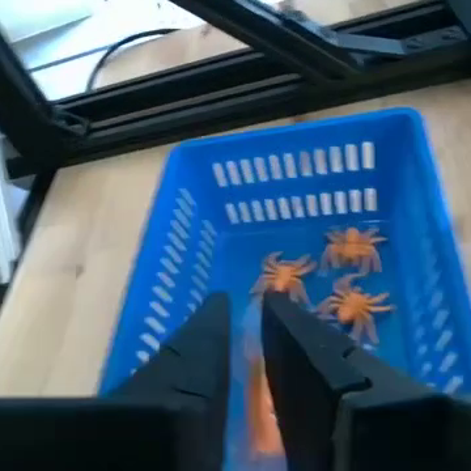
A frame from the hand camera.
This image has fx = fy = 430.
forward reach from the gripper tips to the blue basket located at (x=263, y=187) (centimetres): 11.4
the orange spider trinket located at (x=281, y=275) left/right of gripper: right
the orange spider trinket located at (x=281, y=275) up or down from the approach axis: down
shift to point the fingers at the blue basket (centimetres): 1.6 right / 0.3 up
